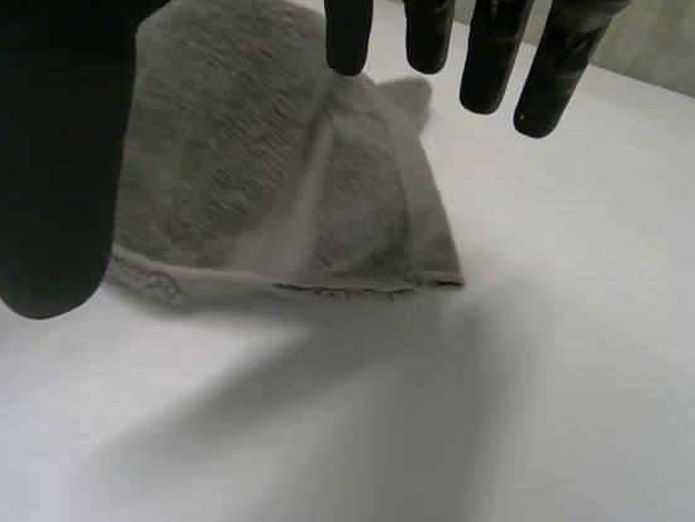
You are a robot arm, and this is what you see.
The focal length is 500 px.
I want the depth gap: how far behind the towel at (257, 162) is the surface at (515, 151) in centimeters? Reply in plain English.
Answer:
Looks like 16 cm.
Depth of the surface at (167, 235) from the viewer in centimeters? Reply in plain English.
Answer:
It's roughly 22 cm from the lens.
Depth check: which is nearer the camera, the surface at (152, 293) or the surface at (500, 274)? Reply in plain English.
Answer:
Pretty sure it's the surface at (152, 293).
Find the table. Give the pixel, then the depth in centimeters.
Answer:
(434, 430), 18 cm
